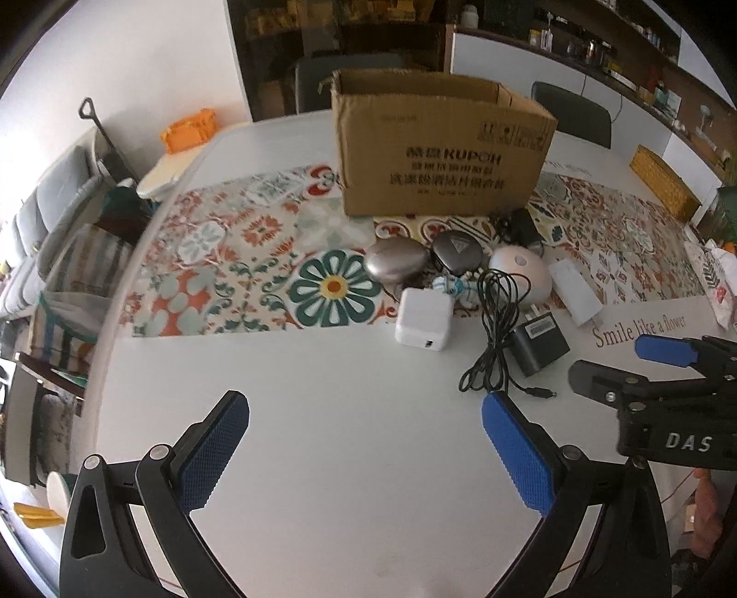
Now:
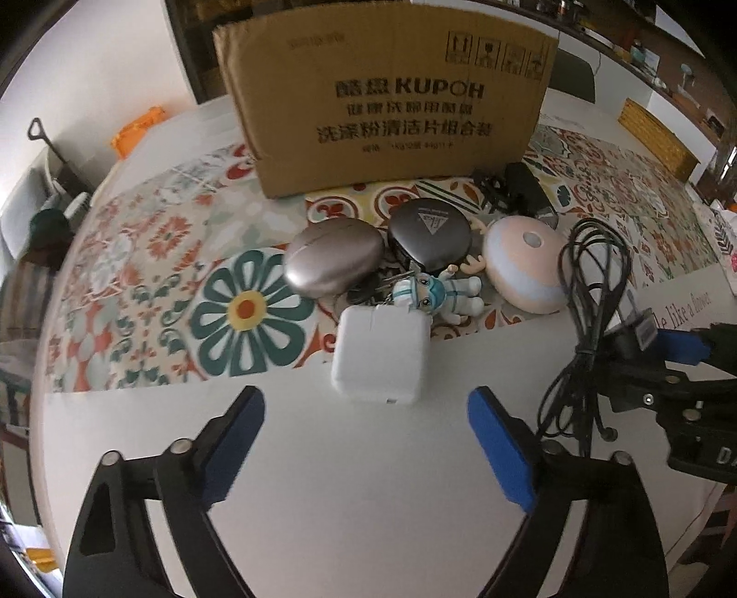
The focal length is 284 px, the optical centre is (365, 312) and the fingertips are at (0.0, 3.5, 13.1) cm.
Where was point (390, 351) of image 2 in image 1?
[432, 315]
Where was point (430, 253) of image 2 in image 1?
[456, 264]
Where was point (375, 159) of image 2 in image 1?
[424, 199]
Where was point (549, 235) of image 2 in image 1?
[533, 259]
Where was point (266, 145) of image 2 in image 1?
[354, 179]
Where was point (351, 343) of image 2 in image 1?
[408, 309]
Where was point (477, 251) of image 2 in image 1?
[485, 266]
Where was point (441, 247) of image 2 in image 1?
[463, 261]
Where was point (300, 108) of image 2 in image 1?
[383, 161]
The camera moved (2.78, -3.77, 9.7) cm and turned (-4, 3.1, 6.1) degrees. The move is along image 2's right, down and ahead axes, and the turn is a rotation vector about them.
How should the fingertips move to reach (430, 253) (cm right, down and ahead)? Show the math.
In image 1: (456, 264)
Lens distortion: too large to triangulate
Depth by eye ≈ 15.6 cm
Right of the camera ≈ 3.7 cm
Down from the camera ≈ -3.4 cm
From the fingertips = (right, down, depth) − fingertips = (3.7, -3.4, 15.6) − (0.0, 3.5, 13.1) = (3.7, -6.9, 2.5) cm
Between the fingers? no
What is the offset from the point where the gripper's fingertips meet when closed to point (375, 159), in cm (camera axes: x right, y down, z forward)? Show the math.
In image 1: (424, 199)
Lens distortion: too large to triangulate
Depth by eye ≈ 18.8 cm
Right of the camera ≈ 0.7 cm
Down from the camera ≈ -11.3 cm
From the fingertips = (right, down, depth) − fingertips = (0.7, -11.3, 18.8) − (0.0, 3.5, 13.1) = (0.7, -14.8, 5.7) cm
Between the fingers? no
